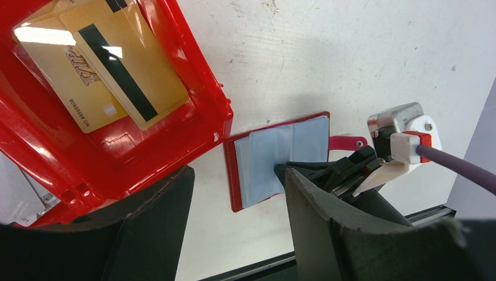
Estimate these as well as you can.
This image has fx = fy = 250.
The bright red compartment tray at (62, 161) - right of the hand or not? (yes/no)
Answer:
no
Please report the distance between the lens and the bright red compartment tray. I need it in centimeters. Round it.
Answer:
15 cm
